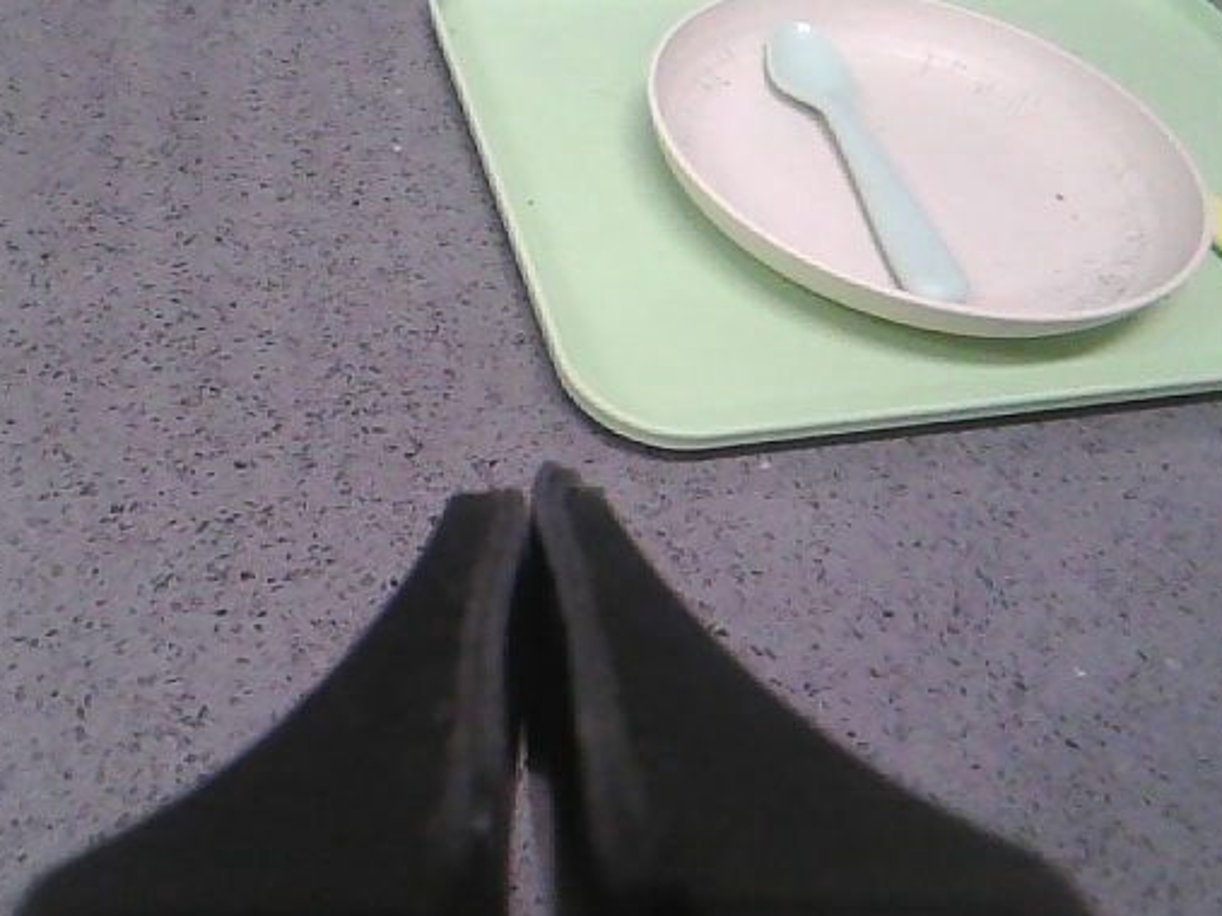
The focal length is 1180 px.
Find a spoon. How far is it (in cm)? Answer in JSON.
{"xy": [803, 68], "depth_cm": 47.1}
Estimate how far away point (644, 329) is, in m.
0.368
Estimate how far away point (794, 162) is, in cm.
43.7
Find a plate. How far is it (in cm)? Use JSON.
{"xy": [1066, 201], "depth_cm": 43.9}
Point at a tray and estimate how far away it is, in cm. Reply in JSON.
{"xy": [680, 341], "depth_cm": 36.6}
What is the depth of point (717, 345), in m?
0.366
